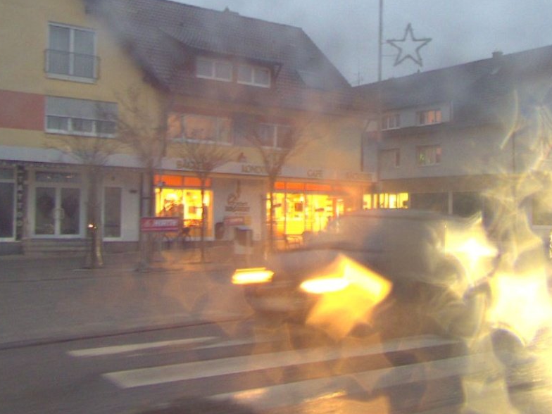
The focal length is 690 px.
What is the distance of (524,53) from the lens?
48.4 meters

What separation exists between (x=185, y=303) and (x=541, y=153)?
4017cm

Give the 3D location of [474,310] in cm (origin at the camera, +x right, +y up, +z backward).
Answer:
(263, -132, -938)

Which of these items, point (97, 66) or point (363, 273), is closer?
point (363, 273)

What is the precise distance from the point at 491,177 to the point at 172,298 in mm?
39123

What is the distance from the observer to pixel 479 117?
151 feet

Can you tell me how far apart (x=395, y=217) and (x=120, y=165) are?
2050 cm

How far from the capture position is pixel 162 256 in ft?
51.1

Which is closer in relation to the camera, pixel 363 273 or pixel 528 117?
pixel 363 273

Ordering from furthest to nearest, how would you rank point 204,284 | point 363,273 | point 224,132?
point 224,132 > point 204,284 > point 363,273

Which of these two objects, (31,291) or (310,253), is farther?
(31,291)

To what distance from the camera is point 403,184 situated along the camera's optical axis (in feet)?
169

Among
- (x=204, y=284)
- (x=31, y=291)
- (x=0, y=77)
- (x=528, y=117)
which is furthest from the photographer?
(x=528, y=117)

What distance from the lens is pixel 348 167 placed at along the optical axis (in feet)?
113

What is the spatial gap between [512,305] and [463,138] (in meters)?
38.8

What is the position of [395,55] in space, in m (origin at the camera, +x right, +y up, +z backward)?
(3.44, 4.25, -20.23)

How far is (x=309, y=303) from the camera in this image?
772 centimetres

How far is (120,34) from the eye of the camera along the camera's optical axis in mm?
28148

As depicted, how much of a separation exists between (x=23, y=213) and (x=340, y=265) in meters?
21.8

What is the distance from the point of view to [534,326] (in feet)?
27.8

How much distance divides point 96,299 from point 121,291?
0.81 meters

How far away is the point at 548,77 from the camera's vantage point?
4526cm

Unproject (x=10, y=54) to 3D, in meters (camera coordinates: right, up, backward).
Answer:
(-10.13, 5.58, -25.81)
